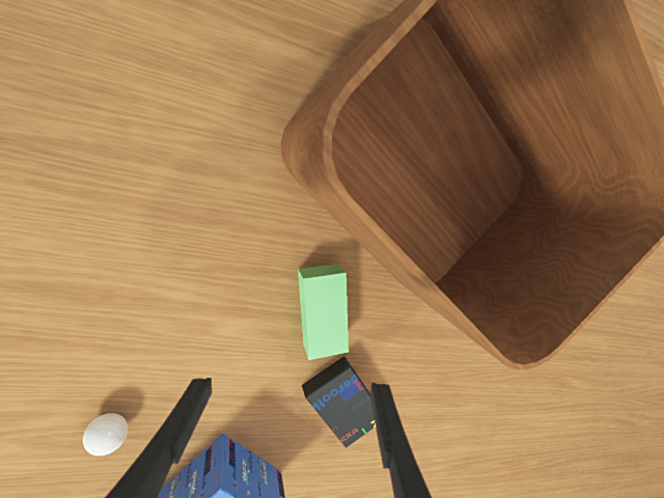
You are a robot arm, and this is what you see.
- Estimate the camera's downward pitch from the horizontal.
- 67°.
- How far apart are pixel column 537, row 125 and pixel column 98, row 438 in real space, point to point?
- 0.37 metres.
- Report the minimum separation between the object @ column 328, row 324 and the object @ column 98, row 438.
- 0.14 metres.
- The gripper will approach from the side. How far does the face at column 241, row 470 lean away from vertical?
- 0°.
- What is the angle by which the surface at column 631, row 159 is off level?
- 90°.
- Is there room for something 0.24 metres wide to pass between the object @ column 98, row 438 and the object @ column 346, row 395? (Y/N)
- N.
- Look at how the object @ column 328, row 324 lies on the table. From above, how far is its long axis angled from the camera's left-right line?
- 88°.
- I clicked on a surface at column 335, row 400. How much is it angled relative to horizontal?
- 0°.
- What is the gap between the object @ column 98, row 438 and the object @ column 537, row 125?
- 0.21 metres.
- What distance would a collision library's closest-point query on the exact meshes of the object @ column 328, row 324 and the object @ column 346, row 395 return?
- 0.02 metres.
